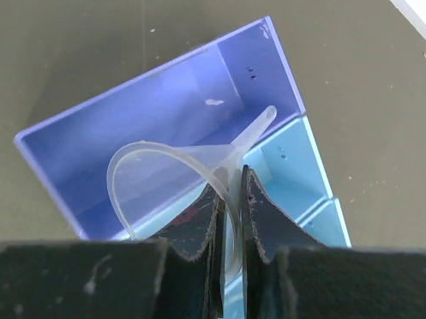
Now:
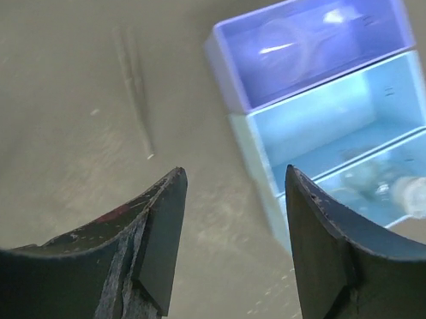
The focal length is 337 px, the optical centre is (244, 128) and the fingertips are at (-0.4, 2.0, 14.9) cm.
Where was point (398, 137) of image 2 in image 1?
[307, 210]
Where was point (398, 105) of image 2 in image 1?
[295, 170]
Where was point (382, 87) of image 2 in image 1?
[277, 148]
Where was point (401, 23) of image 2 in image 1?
[293, 85]
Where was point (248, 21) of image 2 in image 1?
[73, 117]
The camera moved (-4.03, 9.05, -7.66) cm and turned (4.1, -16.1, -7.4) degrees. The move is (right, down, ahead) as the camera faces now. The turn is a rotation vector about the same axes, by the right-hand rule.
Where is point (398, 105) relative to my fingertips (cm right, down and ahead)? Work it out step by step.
Match in image 1: (295, 170)
Lens distortion: small
Corrected for the turn = (295, 170) rotated by (-4.1, 16.1, 7.4) degrees = (392, 213)
Disparity in y = 213 - 105 = 108 px
Pixels from centre = 213 - 128 = 85 px
Depth = (focal length · move down - pixels from centre · move ahead) / disparity = (337 · 9.05 - 85 · (-7.66)) / 108 = (3049.85 - (-651.1)) / 108 = 3700.95 / 108 = 34.3 cm
Right of the camera = (x - centre x) · depth / focal length = (398 - 244) · 34.3 / 337 = 15.7 cm
Down from the camera = (y - centre y) · depth / focal length = (105 - 128) · 34.3 / 337 = -2.3 cm
From the fingertips = (right, down, depth) - fingertips = (15.7, -2.3, 34.3) - (-0.4, 2.0, 14.9) = (16.1, -4.3, 19.4) cm
If I closed now, would that point be between the fingertips? no
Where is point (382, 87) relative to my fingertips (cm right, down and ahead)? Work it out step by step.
Match in image 1: (277, 148)
Lens distortion: small
Corrected for the turn = (277, 148) rotated by (-4.1, 16.1, 7.4) degrees = (374, 186)
Disparity in y = 186 - 87 = 99 px
Pixels from centre = 186 - 128 = 58 px
Depth = (focal length · move down - pixels from centre · move ahead) / disparity = (337 · 9.05 - 58 · (-7.66)) / 99 = (3049.85 - (-444.28)) / 99 = 3494.13 / 99 = 35.3 cm
Right of the camera = (x - centre x) · depth / focal length = (382 - 244) · 35.3 / 337 = 14.5 cm
Down from the camera = (y - centre y) · depth / focal length = (87 - 128) · 35.3 / 337 = -4.3 cm
From the fingertips = (right, down, depth) - fingertips = (14.5, -4.3, 35.3) - (-0.4, 2.0, 14.9) = (14.9, -6.3, 20.4) cm
If I closed now, would that point be between the fingertips? no
